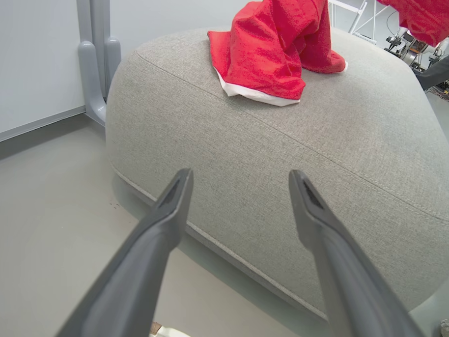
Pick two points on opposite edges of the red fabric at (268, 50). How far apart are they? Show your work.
Real size ~ 18.1 cm
Edges: (214, 66), (329, 34)
Size in the image = sqrt((329 - 214)**2 + (66 - 34)**2) = 119 px
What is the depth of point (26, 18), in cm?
41.8
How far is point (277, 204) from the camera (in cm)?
31.3
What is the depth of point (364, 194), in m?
0.28
